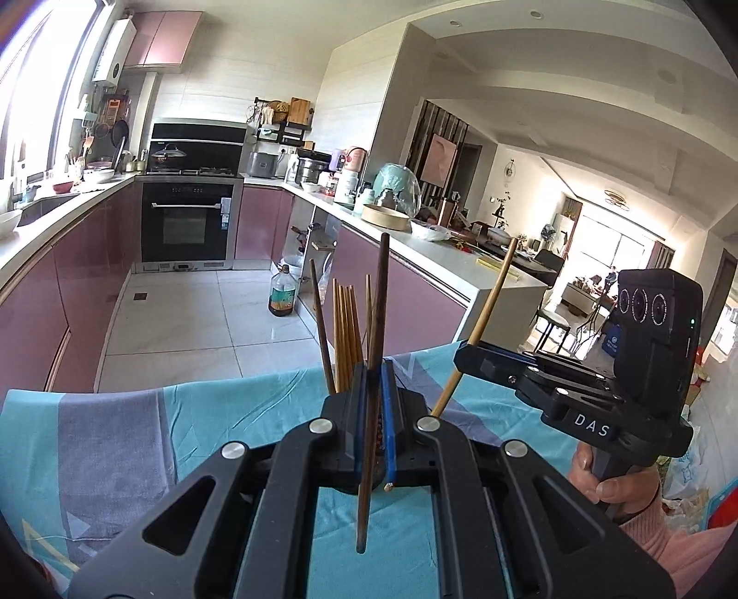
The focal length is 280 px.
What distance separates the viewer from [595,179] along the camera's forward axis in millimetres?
3549

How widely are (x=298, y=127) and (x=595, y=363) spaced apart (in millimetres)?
4091

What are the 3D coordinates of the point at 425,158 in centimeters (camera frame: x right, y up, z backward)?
(70.9, 183.1, -339.8)

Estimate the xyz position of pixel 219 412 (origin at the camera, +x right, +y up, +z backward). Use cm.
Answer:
(-18.5, -14.0, -28.9)

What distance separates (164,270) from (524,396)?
2.46 m

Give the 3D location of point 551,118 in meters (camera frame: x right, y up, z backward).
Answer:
(2.053, 2.044, -2.265)

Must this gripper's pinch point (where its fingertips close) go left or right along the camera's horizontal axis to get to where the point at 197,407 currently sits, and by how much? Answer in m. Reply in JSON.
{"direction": "left", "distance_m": 0.212}

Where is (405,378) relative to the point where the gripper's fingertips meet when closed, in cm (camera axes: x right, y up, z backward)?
(5.6, -9.9, -32.7)

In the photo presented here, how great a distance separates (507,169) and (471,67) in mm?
2714

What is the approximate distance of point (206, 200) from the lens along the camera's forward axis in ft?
5.91

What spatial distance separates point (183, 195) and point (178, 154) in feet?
1.22

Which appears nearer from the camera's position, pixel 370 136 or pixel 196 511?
pixel 196 511

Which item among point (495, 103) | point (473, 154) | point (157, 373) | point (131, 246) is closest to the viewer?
point (157, 373)

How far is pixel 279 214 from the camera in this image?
85.77 inches

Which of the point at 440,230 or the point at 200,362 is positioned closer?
the point at 440,230

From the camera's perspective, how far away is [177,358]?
47.12 inches

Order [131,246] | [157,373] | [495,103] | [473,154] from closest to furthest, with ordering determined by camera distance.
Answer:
[157,373] < [131,246] < [495,103] < [473,154]

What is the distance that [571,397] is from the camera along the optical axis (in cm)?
10.5

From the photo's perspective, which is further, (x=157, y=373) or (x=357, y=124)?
(x=357, y=124)

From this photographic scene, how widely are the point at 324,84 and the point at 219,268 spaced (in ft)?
6.64

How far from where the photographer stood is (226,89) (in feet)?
5.88

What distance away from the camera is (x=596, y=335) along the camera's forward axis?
10.458 ft

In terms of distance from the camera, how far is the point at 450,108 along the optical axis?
312.7 centimetres

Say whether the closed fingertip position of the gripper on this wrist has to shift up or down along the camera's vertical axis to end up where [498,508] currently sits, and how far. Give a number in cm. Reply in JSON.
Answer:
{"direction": "down", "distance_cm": 2.1}

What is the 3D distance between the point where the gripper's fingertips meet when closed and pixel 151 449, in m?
0.28

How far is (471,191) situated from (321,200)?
3415mm

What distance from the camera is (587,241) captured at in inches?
181.91
